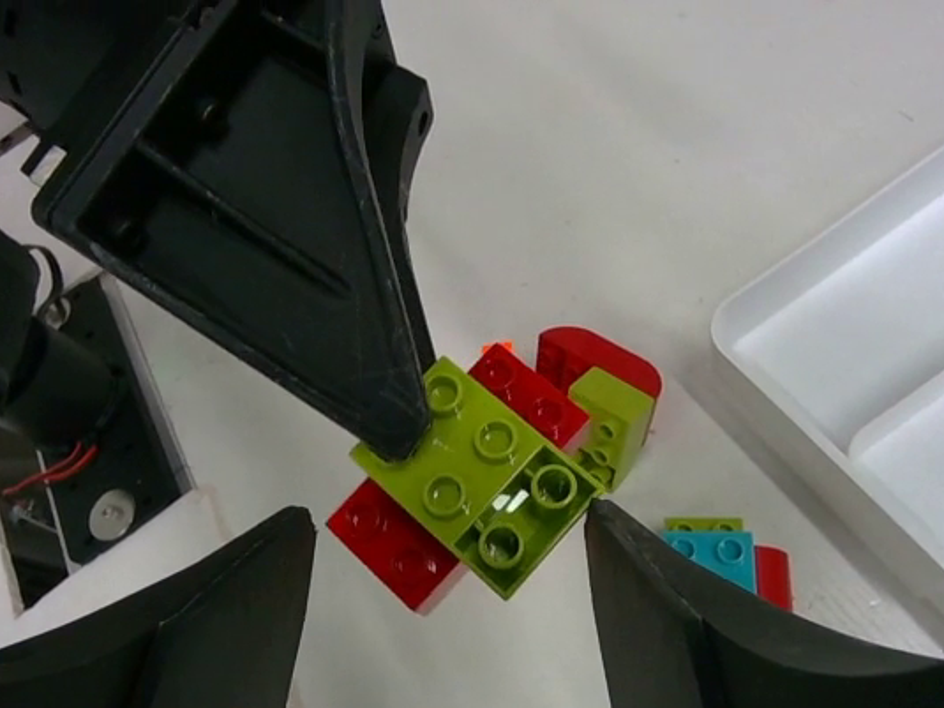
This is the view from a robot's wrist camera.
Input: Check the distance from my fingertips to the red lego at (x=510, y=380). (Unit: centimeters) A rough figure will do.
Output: 4
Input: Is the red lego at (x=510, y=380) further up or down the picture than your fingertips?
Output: up
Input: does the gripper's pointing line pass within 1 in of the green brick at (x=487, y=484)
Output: yes
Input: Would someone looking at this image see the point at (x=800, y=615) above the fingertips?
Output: no
